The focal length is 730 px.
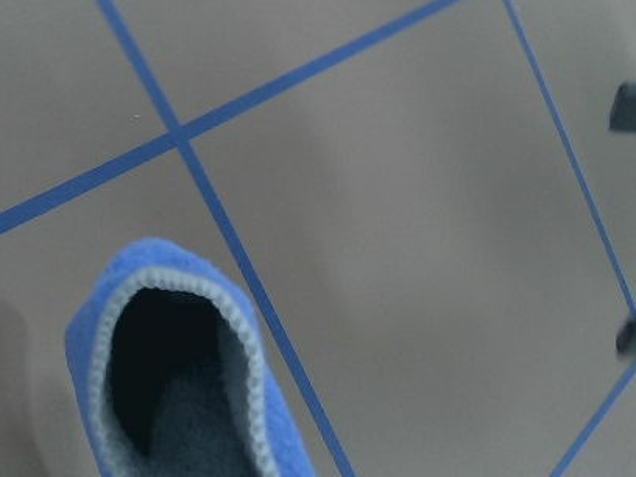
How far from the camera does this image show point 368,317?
20.72 inches

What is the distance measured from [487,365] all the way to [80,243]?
35.8 centimetres

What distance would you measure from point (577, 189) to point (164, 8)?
17.81 inches

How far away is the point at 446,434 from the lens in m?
0.565

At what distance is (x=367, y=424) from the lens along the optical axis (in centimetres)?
51.4

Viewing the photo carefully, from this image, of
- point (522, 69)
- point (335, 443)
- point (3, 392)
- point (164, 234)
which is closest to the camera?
point (3, 392)

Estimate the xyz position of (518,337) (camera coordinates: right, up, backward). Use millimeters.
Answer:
(171, -85, -637)

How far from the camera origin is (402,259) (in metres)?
0.555

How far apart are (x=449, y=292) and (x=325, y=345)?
5.36 inches

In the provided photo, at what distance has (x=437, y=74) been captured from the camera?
23.79 inches

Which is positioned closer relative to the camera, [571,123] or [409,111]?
[409,111]

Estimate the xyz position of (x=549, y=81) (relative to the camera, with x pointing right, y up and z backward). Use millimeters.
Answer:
(220, 149, -710)

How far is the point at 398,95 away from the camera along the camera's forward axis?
572 mm

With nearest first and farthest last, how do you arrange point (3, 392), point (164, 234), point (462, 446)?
point (3, 392) → point (164, 234) → point (462, 446)

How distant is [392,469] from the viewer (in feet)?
1.723

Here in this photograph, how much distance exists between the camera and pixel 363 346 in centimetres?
52.0

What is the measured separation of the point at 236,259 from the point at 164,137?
0.088m

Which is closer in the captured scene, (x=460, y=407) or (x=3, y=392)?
(x=3, y=392)

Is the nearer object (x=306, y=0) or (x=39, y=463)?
(x=39, y=463)

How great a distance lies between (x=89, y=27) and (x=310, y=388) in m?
0.267

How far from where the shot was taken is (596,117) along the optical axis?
2.484ft

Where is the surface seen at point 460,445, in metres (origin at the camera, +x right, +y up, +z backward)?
(0.111, -0.161, -0.574)

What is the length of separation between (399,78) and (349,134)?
75 millimetres
